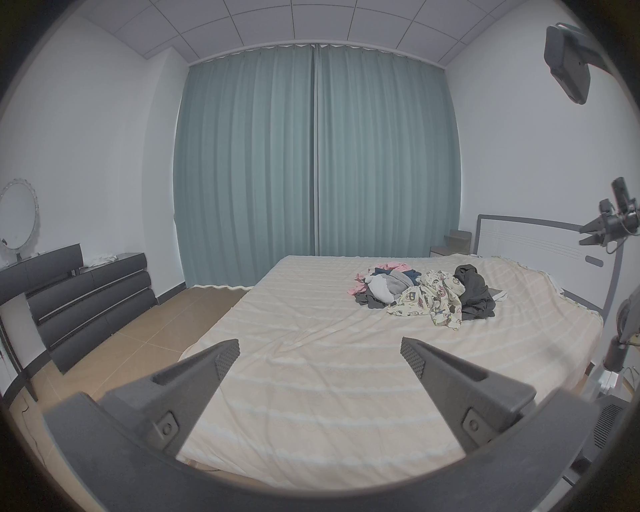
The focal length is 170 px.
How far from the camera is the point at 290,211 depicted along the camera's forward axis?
1.676 meters

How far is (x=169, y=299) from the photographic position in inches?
58.57

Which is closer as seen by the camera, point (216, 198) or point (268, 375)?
point (268, 375)

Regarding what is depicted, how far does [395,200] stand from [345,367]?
5.600ft

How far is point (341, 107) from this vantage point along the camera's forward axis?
1419 millimetres

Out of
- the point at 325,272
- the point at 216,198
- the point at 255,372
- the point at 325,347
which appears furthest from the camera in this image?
the point at 216,198

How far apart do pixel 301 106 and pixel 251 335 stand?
6.505 ft

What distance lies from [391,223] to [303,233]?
0.926 meters

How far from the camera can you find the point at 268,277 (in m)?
1.050

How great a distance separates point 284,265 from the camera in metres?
1.323

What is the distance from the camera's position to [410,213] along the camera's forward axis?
1.700m

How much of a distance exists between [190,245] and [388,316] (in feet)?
6.854

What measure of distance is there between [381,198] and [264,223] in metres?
1.223

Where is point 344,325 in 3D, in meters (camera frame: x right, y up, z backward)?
(0.087, -0.239, -0.568)

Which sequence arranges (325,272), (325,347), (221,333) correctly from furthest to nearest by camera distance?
(325,272) > (221,333) > (325,347)

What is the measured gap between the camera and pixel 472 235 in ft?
4.947

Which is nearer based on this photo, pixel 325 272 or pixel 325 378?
pixel 325 378

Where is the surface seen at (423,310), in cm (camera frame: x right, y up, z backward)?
(42.8, -22.3, -62.7)

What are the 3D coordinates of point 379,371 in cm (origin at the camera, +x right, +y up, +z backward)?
(14.9, -28.8, -36.8)

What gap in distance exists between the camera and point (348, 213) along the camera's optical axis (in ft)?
5.538

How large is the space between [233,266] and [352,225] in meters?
1.375

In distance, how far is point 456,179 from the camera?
1607mm

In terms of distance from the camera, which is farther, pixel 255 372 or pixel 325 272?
pixel 325 272
